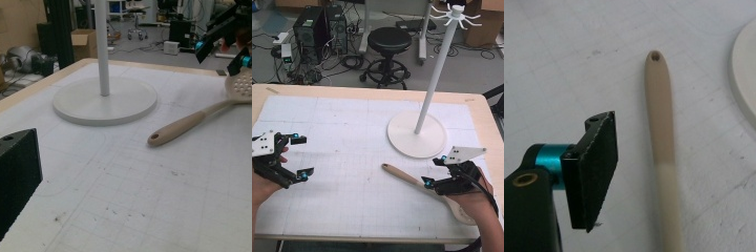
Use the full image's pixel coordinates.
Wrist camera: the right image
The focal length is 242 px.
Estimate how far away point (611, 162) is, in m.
0.091
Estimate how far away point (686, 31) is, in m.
0.269
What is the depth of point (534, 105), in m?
0.213
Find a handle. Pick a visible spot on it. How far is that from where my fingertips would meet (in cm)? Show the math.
Where the fingertips would meet: pixel (682, 132), depth ~ 11.2 cm
Handle: pixel (662, 135), depth ~ 19.4 cm
Ahead = object depth - fingertip depth = 19.4 - 11.2 = 8.2 cm
Right of the fingertips ~ -1.0 cm
Down from the fingertips ~ 0.8 cm
Distance = sqrt(ahead**2 + right**2 + down**2) = sqrt(8.2**2 + (-1.0)**2 + 0.8**2) = 8.3 cm
